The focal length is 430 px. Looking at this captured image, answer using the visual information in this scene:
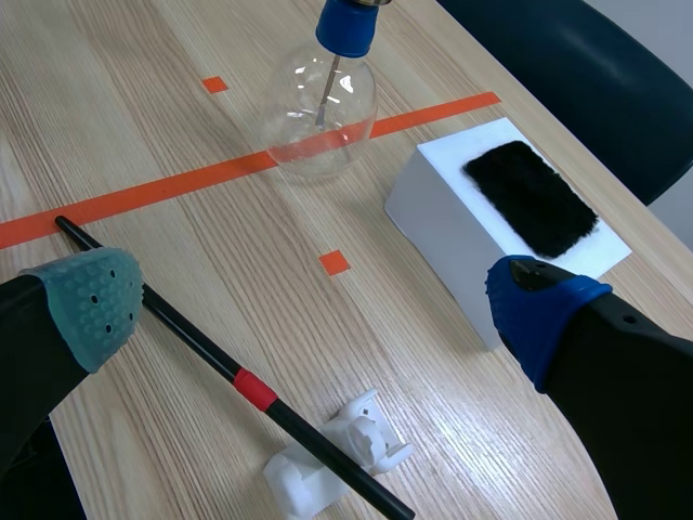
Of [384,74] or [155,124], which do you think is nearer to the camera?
[155,124]

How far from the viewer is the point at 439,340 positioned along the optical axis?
1.092 feet

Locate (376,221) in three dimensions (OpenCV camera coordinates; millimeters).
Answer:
(20, -32, 377)

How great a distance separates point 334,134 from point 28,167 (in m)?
0.229

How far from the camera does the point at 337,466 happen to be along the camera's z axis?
0.232 meters

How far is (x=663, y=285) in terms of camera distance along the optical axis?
0.440 m

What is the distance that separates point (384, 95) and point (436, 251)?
21.5 cm

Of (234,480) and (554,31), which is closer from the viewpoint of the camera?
(234,480)

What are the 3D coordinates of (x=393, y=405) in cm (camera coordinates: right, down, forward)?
(2.8, 10.4, 29.6)

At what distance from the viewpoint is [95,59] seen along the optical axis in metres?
0.381

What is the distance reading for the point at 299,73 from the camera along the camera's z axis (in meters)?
0.320

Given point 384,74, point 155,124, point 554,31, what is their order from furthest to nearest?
1. point 554,31
2. point 384,74
3. point 155,124

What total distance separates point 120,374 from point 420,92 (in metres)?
0.417

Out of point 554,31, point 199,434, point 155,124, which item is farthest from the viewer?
point 554,31

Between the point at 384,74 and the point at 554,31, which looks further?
the point at 554,31

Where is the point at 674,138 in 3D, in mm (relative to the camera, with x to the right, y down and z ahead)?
(407, -152, 531)

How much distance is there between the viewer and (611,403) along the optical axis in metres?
0.074

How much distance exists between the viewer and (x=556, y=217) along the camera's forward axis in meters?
0.317

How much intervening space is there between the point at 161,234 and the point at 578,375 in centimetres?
29.9

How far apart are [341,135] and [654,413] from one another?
0.303 meters

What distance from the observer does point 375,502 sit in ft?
0.749

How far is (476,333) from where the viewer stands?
0.346 m

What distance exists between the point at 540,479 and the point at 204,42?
49.5 centimetres
